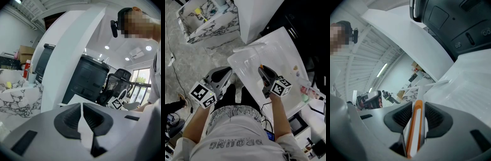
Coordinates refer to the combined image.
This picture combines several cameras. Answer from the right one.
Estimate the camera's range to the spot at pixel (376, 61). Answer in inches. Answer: Approximately 90.3 inches.
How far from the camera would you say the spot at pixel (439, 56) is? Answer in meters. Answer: It's about 0.304 meters away.
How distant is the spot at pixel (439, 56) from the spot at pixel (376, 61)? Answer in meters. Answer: ~3.049 meters
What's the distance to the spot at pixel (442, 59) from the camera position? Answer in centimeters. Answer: Maybe 30.7 centimeters.
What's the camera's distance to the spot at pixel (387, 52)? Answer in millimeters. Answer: About 2305 millimeters from the camera.
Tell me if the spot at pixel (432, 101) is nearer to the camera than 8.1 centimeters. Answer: no
